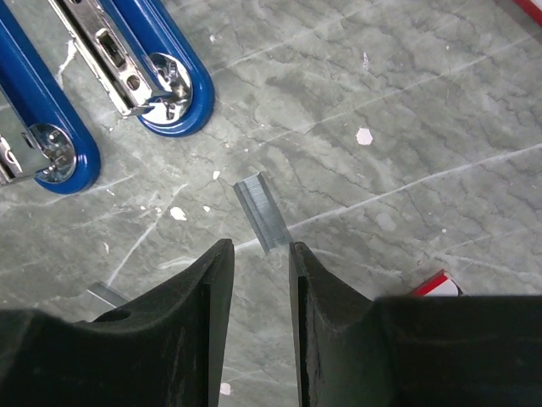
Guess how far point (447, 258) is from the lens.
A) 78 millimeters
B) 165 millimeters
B) 165 millimeters
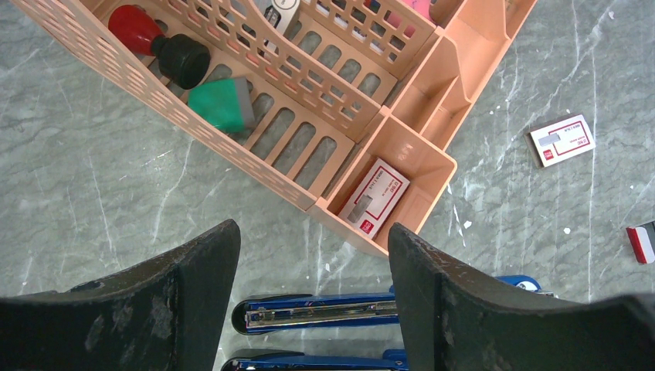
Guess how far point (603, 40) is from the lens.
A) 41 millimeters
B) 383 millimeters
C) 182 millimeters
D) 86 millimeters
B) 383 millimeters
